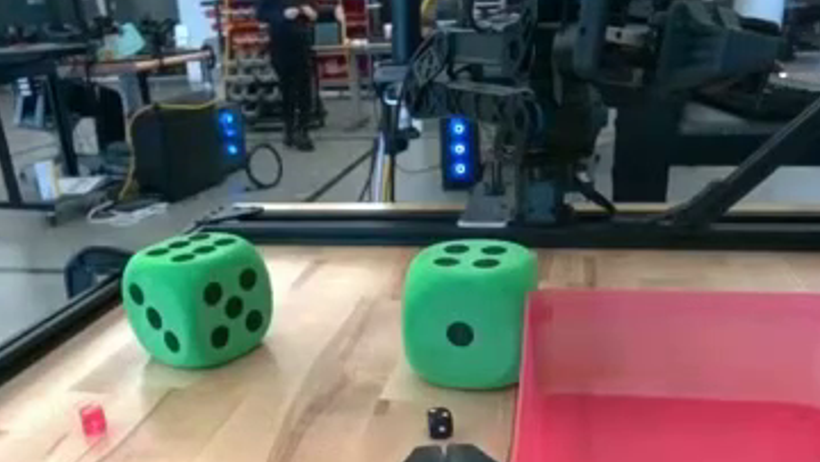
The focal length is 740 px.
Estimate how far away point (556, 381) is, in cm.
46.5
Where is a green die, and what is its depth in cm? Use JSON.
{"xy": [194, 281], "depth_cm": 49.7}
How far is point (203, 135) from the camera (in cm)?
471.8
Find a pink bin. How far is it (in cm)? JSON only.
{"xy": [750, 435], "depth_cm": 41.0}
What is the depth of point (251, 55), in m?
5.199
